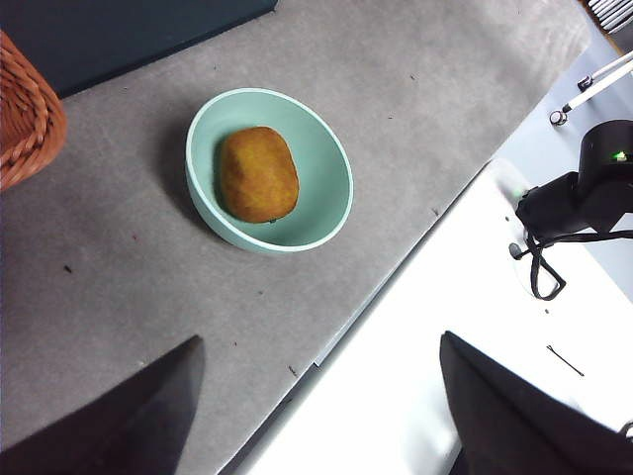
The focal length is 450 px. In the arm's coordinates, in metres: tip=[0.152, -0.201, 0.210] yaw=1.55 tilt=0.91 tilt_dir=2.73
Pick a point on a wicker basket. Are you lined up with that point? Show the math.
Wicker basket: at (32, 114)
Where the gripper would land, going straight down: (189, 410)
Gap right in the image ≈ -0.112 m
Gap up in the image ≈ 0.133 m
Image right, in the arm's axes = (cos(yaw), sin(yaw)) = (cos(1.55), sin(1.55)) = (0.021, 1.000)
Image up, in the arm's axes = (-sin(yaw), cos(yaw)) = (-1.000, 0.021)
Move = gap right × image right + gap up × image up = -0.112 × (0.021, 1.000) + 0.133 × (-1.000, 0.021) = (-0.135, -0.109) m
Goal = tip + move = (0.152, -0.201) + (-0.135, -0.109) = (0.017, -0.310) m
Length of the move = √((-0.135)² + (-0.109)²) = 0.174 m
Lined up (within 0.02 m)? 0.174 ≥ 0.02, so no
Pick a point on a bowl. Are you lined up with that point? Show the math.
Bowl: at (319, 213)
Where the gripper would land, going straight down: (189, 410)
Gap right in the image ≈ 0.071 m
Gap up in the image ≈ 0.140 m
Image right, in the arm's axes = (cos(yaw), sin(yaw)) = (cos(1.55), sin(1.55)) = (0.021, 1.000)
Image up, in the arm's axes = (-sin(yaw), cos(yaw)) = (-1.000, 0.021)
Move = gap right × image right + gap up × image up = 0.071 × (0.021, 1.000) + 0.140 × (-1.000, 0.021) = (-0.139, 0.074) m
Goal = tip + move = (0.152, -0.201) + (-0.139, 0.074) = (0.013, -0.127) m
Length of the move = √((-0.139)² + 0.074²) = 0.157 m
Lined up (within 0.02 m)? 0.157 ≥ 0.02, so no
